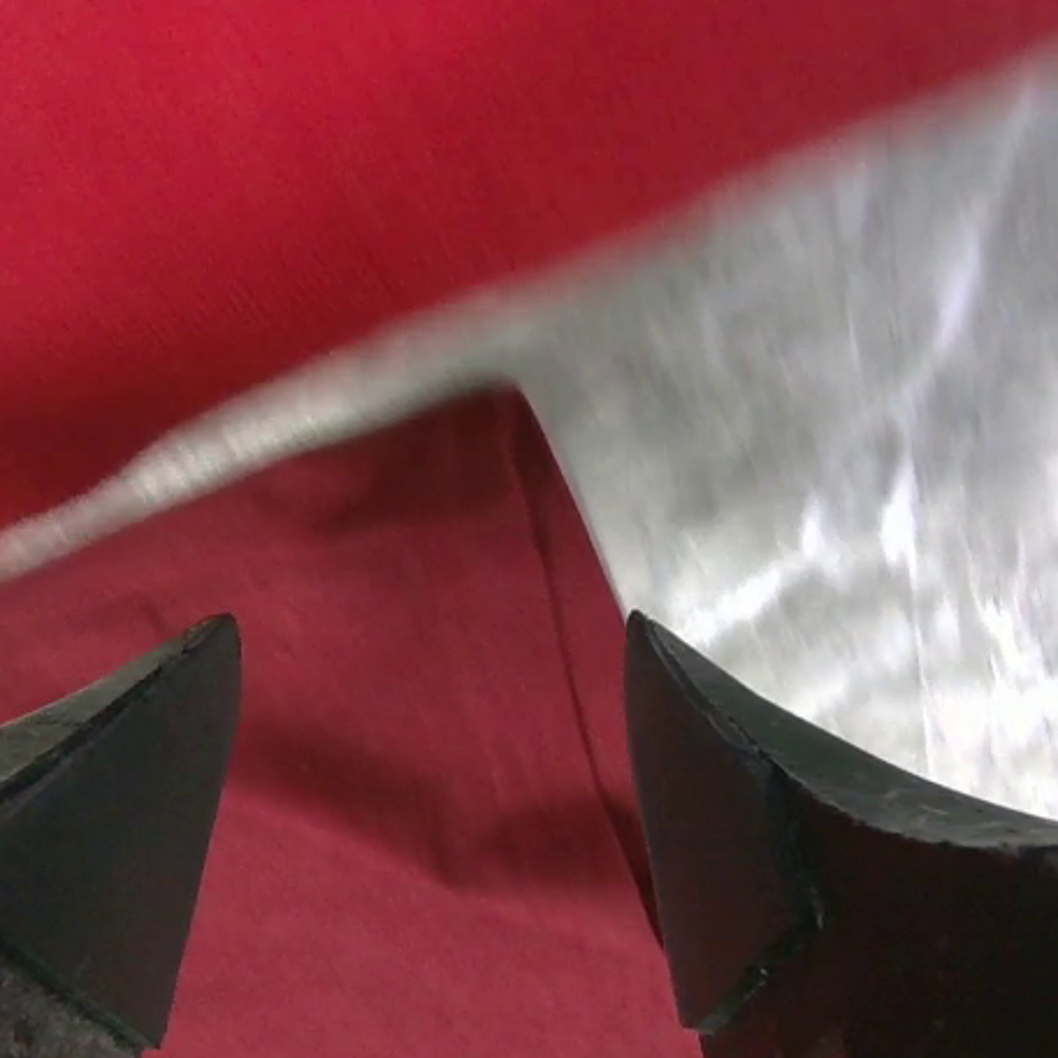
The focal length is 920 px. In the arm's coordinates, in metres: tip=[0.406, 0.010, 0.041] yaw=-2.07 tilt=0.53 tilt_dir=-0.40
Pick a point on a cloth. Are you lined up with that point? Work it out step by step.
Cloth: pixel (19, 219)
Spot straight below the gripper: (441, 574)
Gap right in the image: about -0.071 m
Gap up in the image: about 0.065 m
Image right, in the arm's axes = (cos(yaw), sin(yaw)) = (cos(-2.07), sin(-2.07)) = (-0.479, -0.878)
Image up, in the arm's axes = (-sin(yaw), cos(yaw)) = (0.878, -0.479)
Move = gap right * image right + gap up * image up = -0.071 * (-0.479, -0.878) + 0.065 * (0.878, -0.479) = (0.091, 0.031) m
New position = tip + move = (0.406, 0.010) + (0.091, 0.031) = (0.497, 0.041) m
Length of the move = sqrt(0.091^2 + 0.031^2) = 0.096 m
Lined up (within 0.02 m)? 0.096 >= 0.02, so no
